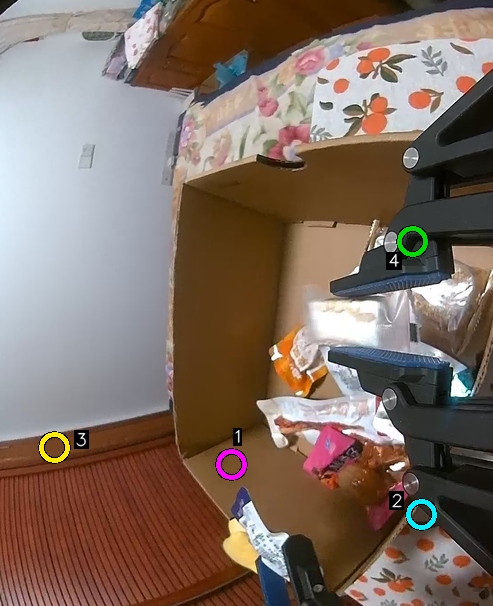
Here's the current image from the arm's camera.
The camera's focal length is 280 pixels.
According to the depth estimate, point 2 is 0.6 feet from the camera.
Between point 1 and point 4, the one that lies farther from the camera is point 1.
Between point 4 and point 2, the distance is 0.9 feet.
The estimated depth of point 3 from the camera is 4.7 feet.
